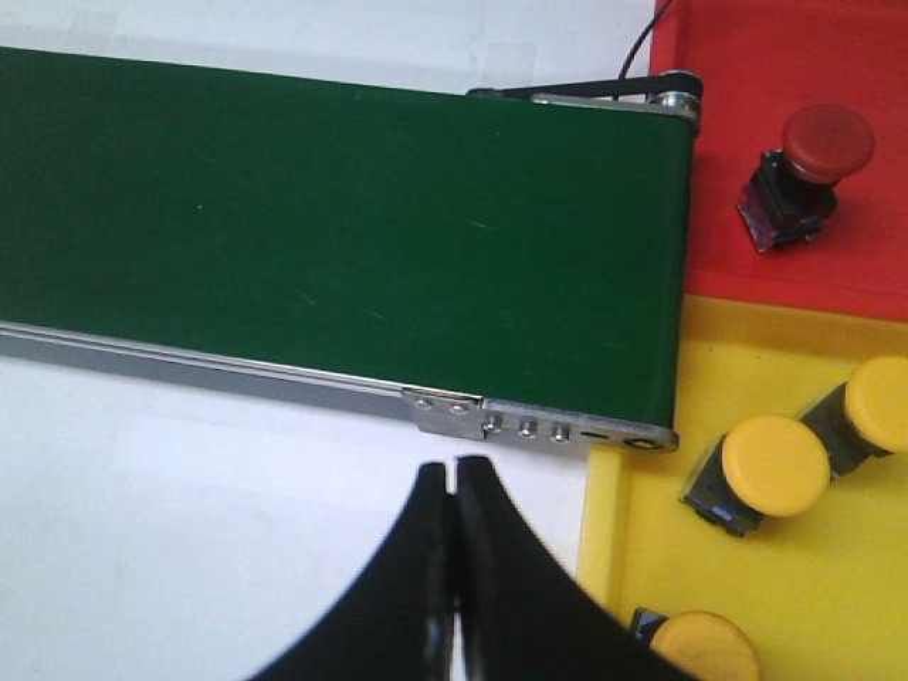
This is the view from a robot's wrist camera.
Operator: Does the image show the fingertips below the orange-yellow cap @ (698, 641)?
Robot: No.
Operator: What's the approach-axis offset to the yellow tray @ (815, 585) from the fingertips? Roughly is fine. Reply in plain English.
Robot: About 16 cm, forward only.
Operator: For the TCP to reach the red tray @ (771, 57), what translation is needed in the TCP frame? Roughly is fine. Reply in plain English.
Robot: Head 19 cm to the right, 7 cm up and 35 cm forward.
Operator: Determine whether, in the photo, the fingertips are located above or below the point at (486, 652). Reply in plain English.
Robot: The fingertips appear above the point at (486, 652) in the photo.
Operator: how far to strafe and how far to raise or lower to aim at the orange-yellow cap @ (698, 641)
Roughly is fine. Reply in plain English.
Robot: Shift it 8 cm to the right and 12 cm down.
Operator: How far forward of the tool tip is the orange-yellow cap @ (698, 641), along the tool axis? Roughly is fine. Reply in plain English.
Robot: Roughly 9 cm.
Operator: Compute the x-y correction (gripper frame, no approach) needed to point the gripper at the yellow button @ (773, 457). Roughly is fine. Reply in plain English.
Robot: The sideways and vertical offset from the gripper's axis to the yellow button @ (773, 457) is 12 cm to the right and 7 cm down.
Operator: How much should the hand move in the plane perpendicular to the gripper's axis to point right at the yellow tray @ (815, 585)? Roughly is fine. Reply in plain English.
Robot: 16 cm to the right and 15 cm down to line up with the yellow tray @ (815, 585).
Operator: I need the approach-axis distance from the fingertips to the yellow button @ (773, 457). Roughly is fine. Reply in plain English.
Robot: 13 cm from the fingertips.
